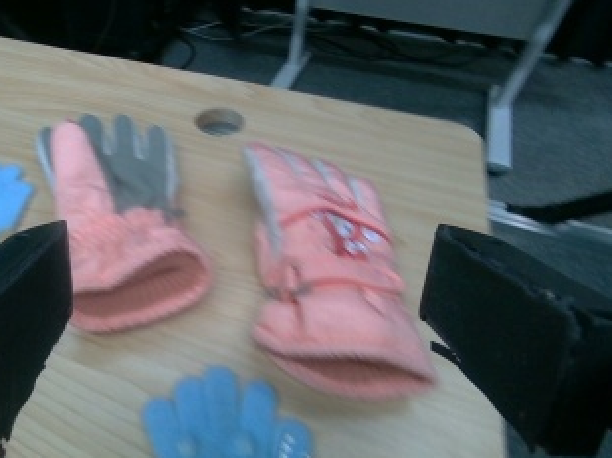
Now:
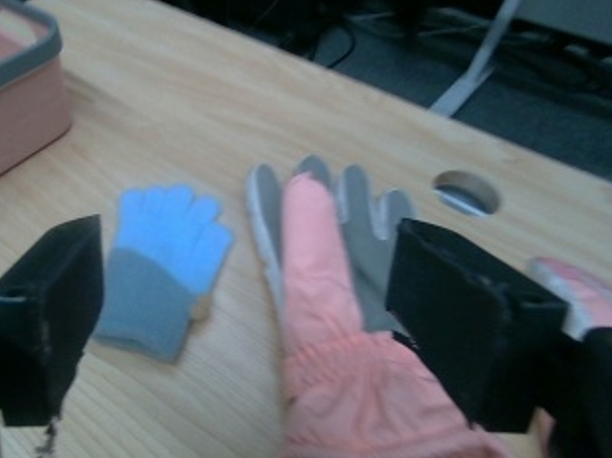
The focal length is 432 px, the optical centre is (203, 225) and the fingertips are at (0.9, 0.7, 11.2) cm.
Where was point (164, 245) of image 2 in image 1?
out of view
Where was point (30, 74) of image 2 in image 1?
out of view
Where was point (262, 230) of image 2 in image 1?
[48, 173]
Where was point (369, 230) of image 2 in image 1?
[131, 154]
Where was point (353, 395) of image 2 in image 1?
[102, 251]
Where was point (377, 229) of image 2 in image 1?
[138, 153]
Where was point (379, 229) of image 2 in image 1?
[140, 153]
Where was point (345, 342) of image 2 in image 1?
[101, 222]
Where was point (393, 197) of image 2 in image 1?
[152, 131]
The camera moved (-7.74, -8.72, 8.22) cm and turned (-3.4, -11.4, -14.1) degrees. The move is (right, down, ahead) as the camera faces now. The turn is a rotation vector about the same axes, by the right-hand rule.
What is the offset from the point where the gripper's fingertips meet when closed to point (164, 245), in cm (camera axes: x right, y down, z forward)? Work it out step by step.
Same point in image 1: out of view, so can't triangulate
Depth by eye ≈ 29.0 cm
Right of the camera = (x − centre x) × depth ÷ focal length = (164 − 203) × 29.0 ÷ 432 = -2.6 cm
Down from the camera = (y − centre y) × depth ÷ focal length = (245 − 225) × 29.0 ÷ 432 = 1.3 cm
From the fingertips = (right, down, depth) − fingertips = (-2.6, 1.3, 29.0) − (0.9, 0.7, 11.2) = (-3.5, 0.6, 17.8) cm
Would the fingertips close on that exact spot? no
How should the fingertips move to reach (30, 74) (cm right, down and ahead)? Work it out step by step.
Same point in image 1: out of view, so can't triangulate
Depth by eye ≈ 31.4 cm
Right of the camera = (x − centre x) × depth ÷ focal length = (30 − 203) × 31.4 ÷ 432 = -12.6 cm
Down from the camera = (y − centre y) × depth ÷ focal length = (74 − 225) × 31.4 ÷ 432 = -11.0 cm
From the fingertips = (right, down, depth) − fingertips = (-12.6, -11.0, 31.4) − (0.9, 0.7, 11.2) = (-13.5, -11.7, 20.2) cm
Would the fingertips close on that exact spot? no
